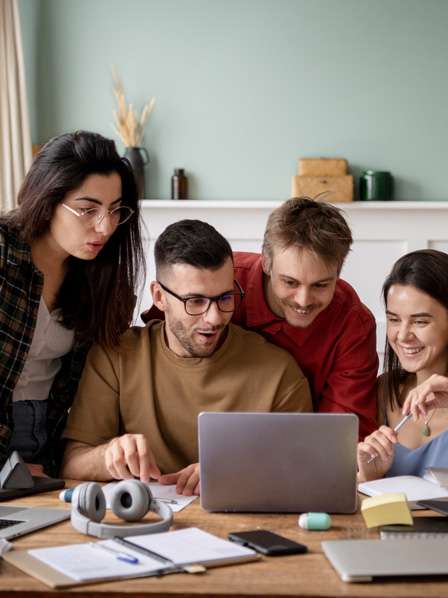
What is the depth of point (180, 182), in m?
4.980
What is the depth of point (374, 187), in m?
4.875
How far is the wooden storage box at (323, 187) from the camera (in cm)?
483.6
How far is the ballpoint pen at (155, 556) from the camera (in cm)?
139.9
